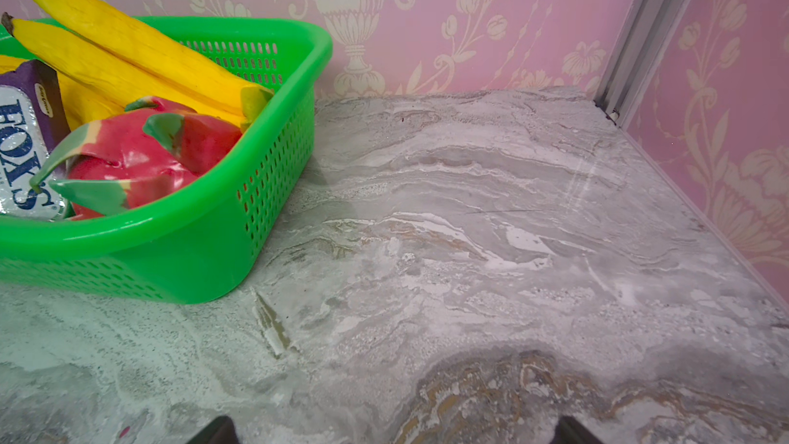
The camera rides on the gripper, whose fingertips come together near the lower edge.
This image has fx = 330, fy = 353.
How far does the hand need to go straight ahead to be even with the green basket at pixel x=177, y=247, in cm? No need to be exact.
Roughly 9 cm ahead of the tips.
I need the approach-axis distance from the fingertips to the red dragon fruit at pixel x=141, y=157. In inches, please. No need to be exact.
Looks like 5 in.
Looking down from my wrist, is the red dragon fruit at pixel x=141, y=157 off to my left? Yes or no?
yes
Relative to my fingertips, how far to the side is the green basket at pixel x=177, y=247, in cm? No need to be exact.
11 cm left or so.
